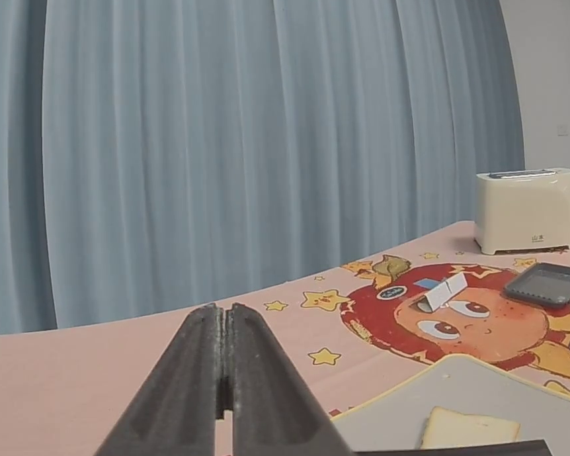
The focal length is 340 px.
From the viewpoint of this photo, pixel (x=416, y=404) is 0.33 metres away.
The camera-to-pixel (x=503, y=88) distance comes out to 2.37 metres.
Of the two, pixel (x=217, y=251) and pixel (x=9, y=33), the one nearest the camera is pixel (x=9, y=33).
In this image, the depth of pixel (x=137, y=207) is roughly 0.97 metres.
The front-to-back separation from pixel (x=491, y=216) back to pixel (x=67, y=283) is 0.14 metres.
